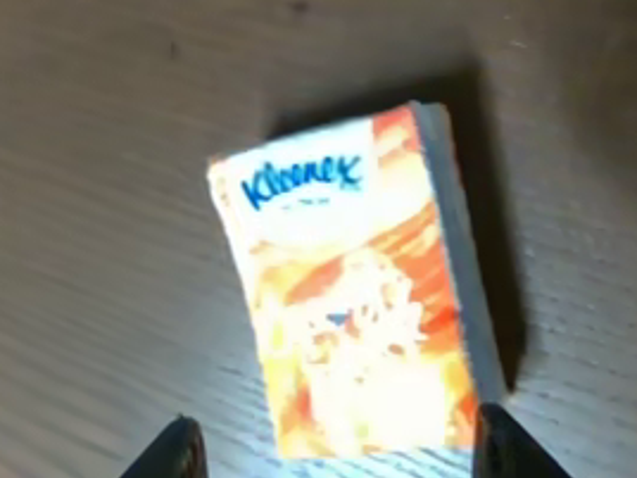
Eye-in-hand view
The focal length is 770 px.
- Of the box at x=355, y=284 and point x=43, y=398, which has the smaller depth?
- The box at x=355, y=284
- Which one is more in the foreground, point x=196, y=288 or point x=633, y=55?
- Point x=633, y=55
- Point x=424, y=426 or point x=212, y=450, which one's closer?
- Point x=424, y=426
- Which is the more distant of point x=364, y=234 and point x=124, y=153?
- Point x=124, y=153
